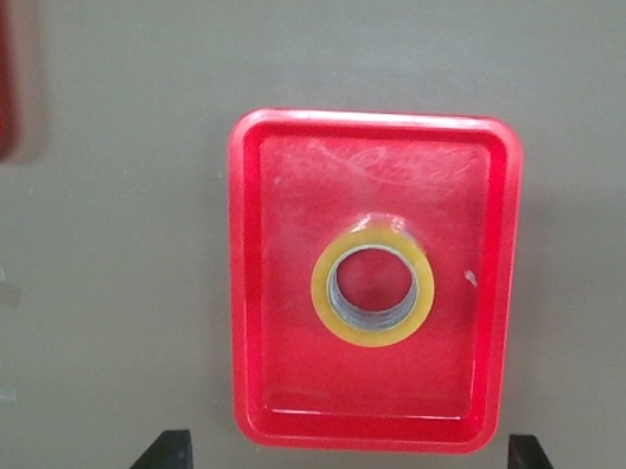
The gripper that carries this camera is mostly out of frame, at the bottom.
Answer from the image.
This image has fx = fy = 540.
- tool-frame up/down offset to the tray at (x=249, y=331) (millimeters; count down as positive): 60
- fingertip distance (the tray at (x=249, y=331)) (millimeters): 382
